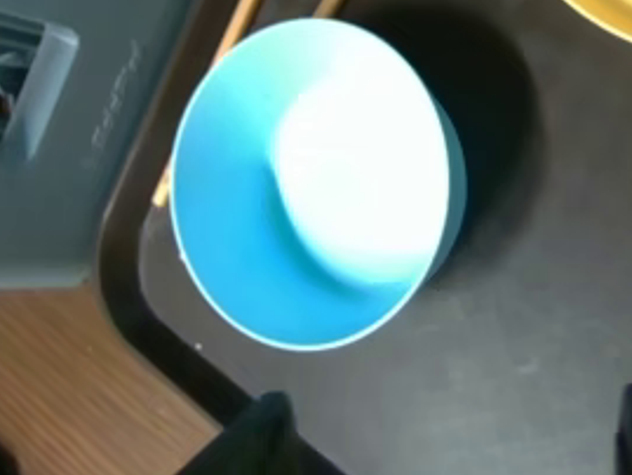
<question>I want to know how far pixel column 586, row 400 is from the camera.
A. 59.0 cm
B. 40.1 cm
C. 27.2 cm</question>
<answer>C. 27.2 cm</answer>
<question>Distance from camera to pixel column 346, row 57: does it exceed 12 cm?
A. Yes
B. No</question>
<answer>A. Yes</answer>
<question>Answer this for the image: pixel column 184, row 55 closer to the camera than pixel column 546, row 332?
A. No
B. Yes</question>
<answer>A. No</answer>
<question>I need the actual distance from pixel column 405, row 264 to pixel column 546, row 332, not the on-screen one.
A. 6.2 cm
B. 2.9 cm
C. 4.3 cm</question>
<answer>A. 6.2 cm</answer>
